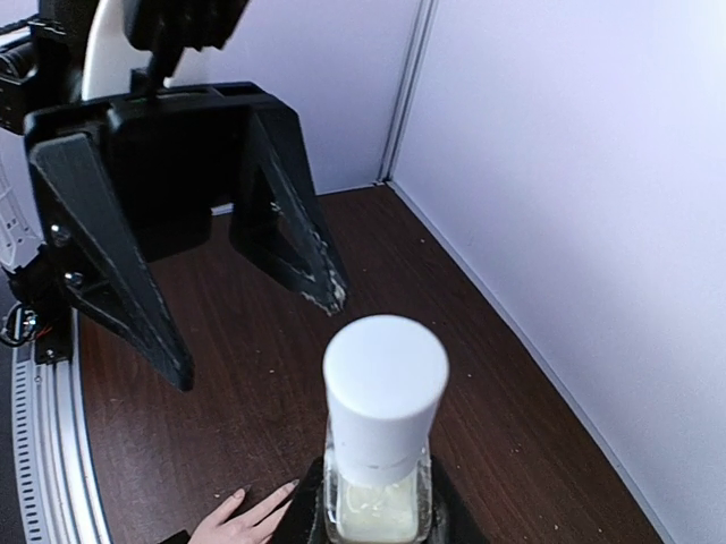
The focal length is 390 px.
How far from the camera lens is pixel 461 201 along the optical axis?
759mm

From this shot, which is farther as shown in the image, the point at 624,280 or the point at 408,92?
the point at 408,92

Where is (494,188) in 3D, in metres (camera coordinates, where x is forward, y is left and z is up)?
(0.676, -0.232, 0.149)

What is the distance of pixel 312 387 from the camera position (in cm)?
52.3

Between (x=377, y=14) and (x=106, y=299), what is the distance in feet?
2.414

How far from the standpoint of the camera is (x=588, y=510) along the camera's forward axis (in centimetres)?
43.9

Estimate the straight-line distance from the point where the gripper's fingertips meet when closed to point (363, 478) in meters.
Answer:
0.036

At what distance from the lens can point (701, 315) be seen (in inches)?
14.90

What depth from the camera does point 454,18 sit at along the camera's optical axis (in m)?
0.623

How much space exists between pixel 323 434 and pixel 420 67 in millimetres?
725

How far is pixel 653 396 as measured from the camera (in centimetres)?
45.8

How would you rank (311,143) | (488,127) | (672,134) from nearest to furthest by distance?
(672,134)
(488,127)
(311,143)

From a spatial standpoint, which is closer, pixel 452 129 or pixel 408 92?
pixel 452 129

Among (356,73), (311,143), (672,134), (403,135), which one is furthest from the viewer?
(403,135)

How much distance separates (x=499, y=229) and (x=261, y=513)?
0.602m

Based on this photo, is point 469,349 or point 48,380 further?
point 469,349

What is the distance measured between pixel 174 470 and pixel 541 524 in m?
0.501

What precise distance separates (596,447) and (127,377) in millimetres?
742

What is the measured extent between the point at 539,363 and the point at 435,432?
0.847 feet

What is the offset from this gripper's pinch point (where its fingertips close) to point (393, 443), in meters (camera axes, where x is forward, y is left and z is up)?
(-0.042, -0.002, 0.030)

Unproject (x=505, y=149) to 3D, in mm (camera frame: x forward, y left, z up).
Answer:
(626, -241, 212)

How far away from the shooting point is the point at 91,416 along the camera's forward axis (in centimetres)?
40.9

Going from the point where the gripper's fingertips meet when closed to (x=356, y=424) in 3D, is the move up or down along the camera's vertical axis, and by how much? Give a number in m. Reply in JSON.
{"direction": "up", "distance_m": 0.035}

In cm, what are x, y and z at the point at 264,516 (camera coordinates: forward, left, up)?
(37.0, 11.9, -28.4)

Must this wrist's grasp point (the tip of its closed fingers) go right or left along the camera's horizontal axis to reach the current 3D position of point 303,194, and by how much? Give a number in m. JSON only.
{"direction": "left", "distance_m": 0.023}

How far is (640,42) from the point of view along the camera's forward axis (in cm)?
35.8

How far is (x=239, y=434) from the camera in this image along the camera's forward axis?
45.4 cm
